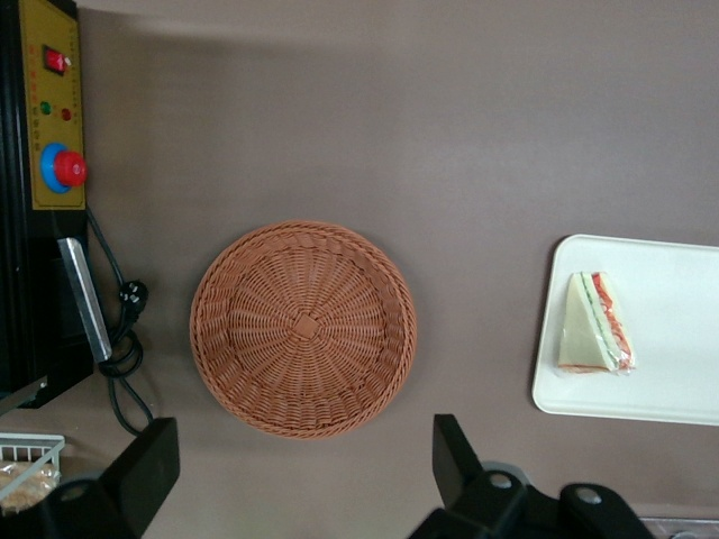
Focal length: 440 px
Query: Camera-to-triangular white-bread sandwich at column 595, row 323 range? Tell me briefly.
Result: 0.582 m, roughly.
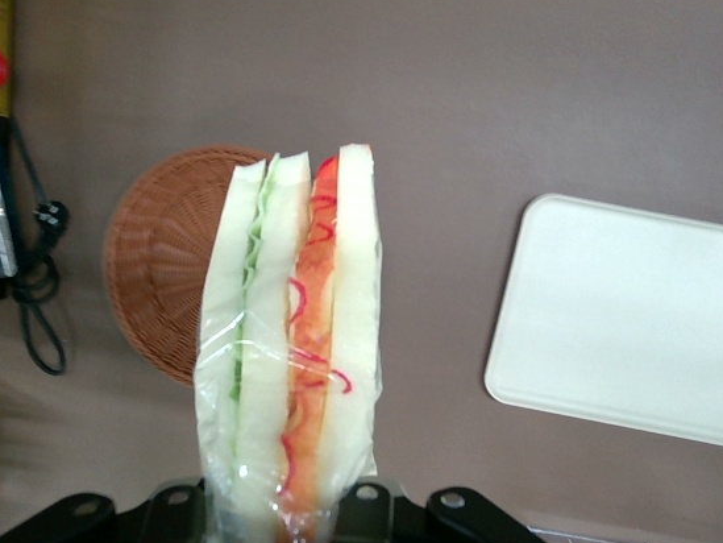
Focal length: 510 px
Query: Camera-to-basket at column 156, row 277 range? Tell me briefly.
Result: 0.640 m, roughly.
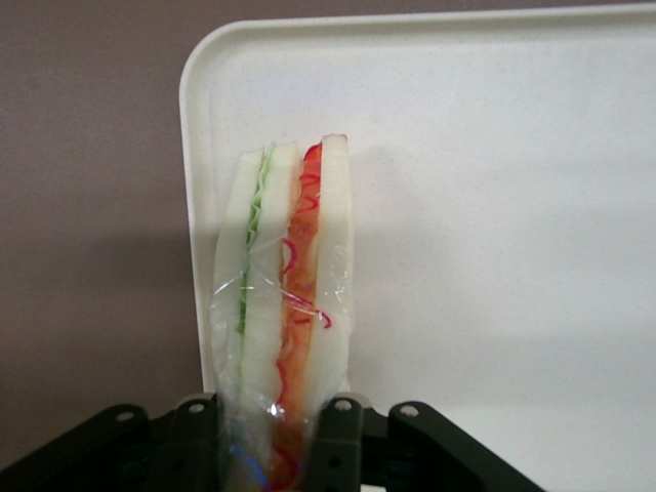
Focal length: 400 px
Query: Camera-to-spot at column 343, row 144 range? Tell me briefly.
Result: 0.183 m, roughly.
